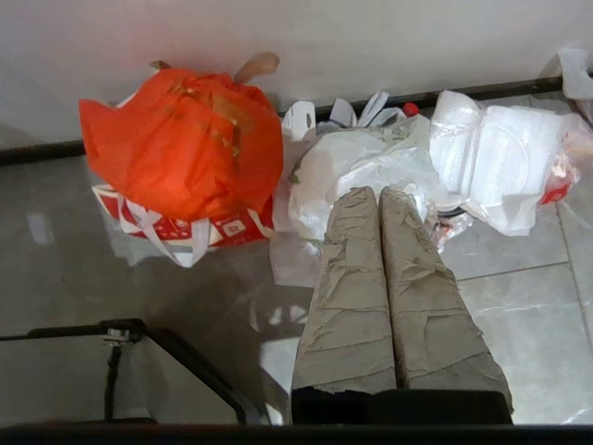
* **estimated width of the orange-red bag at (185, 147):** 24 centimetres
